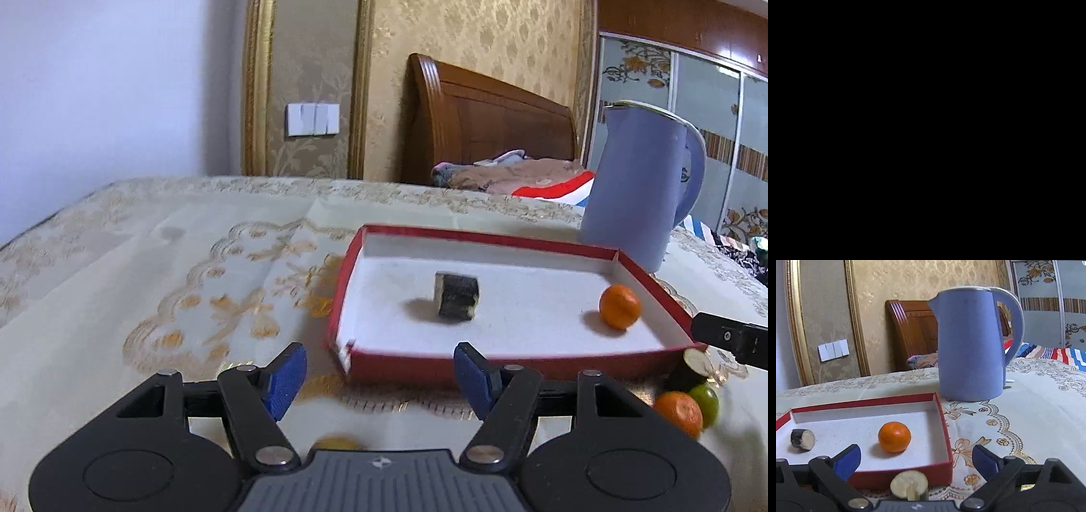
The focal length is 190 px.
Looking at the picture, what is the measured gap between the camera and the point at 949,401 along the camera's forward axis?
1.348 ft

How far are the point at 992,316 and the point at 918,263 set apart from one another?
1.372 m

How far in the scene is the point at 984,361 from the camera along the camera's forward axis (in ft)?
1.261

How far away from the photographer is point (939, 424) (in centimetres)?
30.1

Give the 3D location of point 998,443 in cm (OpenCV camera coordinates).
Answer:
(9.5, 7.8, 25.4)

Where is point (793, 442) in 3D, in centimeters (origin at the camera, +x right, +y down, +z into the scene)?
(-22.2, 8.9, 25.1)

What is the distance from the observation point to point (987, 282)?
2224mm

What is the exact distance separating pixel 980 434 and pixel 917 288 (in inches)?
56.76

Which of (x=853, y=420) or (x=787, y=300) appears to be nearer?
(x=853, y=420)

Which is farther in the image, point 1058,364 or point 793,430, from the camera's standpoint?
point 1058,364

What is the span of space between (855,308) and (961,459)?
1.084 metres

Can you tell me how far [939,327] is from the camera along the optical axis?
414 mm

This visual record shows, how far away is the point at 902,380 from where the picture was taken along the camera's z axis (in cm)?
58.3

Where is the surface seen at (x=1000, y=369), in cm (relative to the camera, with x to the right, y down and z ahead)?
(15.0, -3.6, 40.6)

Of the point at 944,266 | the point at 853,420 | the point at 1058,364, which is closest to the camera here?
the point at 853,420

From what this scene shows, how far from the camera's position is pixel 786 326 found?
837mm

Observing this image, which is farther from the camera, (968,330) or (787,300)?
(787,300)

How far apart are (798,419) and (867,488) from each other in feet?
0.908

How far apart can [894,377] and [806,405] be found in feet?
0.939

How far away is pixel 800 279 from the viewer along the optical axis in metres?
0.774

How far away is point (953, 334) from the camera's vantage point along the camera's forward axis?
1.264ft

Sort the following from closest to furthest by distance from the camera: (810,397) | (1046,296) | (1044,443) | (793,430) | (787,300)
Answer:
1. (1044,443)
2. (793,430)
3. (810,397)
4. (787,300)
5. (1046,296)

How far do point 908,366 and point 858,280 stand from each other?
2.166ft
